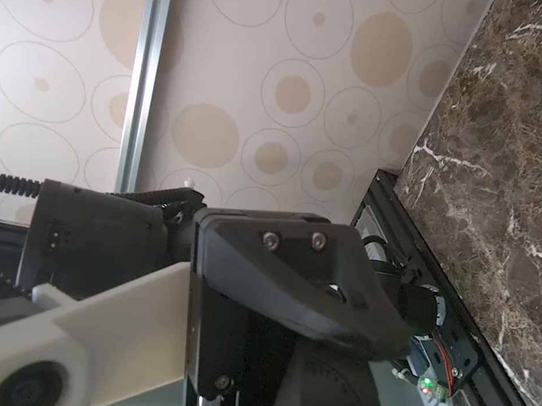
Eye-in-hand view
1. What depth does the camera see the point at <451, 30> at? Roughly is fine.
about 0.61 m
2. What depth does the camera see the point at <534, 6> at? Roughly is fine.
about 0.45 m
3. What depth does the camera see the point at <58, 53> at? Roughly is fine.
about 0.60 m
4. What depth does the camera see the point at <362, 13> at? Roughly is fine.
about 0.60 m
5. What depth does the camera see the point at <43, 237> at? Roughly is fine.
about 0.21 m
